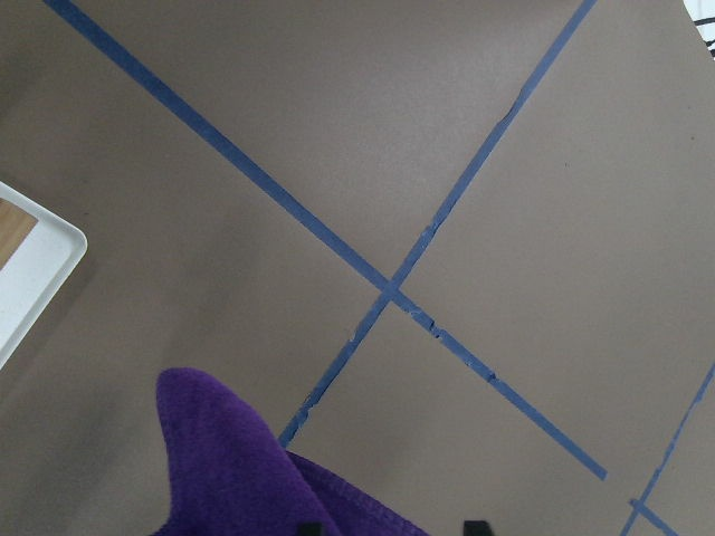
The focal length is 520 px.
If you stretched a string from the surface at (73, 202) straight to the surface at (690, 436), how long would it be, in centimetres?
It comes to 64.1 cm.

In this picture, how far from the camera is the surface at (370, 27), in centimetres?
It's about 35.7 cm away.

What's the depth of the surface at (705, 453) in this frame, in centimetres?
About 59.1 cm from the camera.

